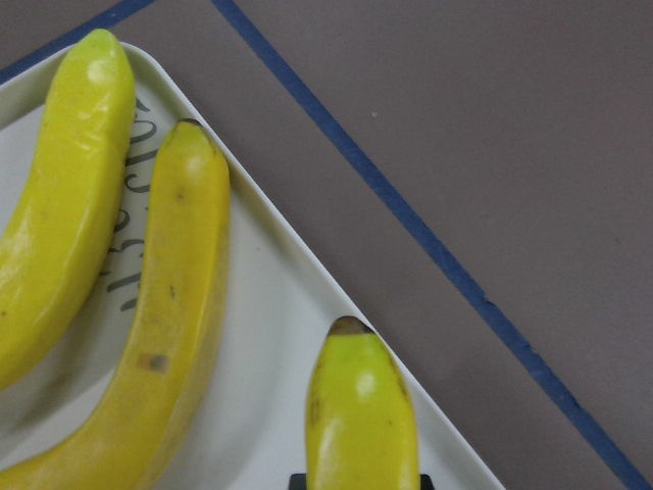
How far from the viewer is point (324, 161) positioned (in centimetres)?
24.3

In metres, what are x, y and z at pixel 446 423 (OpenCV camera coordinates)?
(0.053, 0.078, 0.211)

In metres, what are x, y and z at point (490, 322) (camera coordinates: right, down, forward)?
(0.080, 0.036, 0.232)

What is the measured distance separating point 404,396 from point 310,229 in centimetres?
11.4

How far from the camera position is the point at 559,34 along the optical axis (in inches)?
10.83

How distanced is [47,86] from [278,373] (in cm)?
17.9

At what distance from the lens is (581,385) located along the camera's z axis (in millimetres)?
228

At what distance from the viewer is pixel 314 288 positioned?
0.734 ft

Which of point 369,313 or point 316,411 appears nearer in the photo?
point 316,411

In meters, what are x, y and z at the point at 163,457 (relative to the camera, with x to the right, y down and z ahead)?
(-0.063, 0.081, 0.183)

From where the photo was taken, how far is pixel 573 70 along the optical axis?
0.886 feet

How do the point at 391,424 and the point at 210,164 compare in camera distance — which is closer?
the point at 391,424

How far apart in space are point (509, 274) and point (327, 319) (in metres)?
0.095

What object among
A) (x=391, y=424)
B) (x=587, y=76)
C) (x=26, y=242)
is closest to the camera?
(x=391, y=424)

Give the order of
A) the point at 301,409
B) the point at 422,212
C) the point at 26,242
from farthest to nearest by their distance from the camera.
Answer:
the point at 422,212
the point at 301,409
the point at 26,242

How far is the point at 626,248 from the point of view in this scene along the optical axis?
0.247 m

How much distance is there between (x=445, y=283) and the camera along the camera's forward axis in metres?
0.234

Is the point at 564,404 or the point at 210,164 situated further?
the point at 564,404

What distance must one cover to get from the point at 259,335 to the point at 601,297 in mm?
172

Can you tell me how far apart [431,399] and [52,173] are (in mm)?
189

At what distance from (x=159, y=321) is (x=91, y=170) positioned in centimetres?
7.0

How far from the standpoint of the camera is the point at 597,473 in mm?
219

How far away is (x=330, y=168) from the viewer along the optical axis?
0.243 metres
